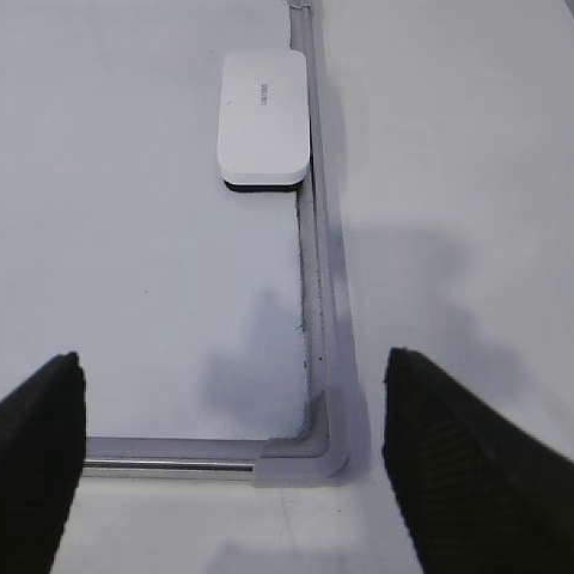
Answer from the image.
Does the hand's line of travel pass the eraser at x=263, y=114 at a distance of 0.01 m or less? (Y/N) N
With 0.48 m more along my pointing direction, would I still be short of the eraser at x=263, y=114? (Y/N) N
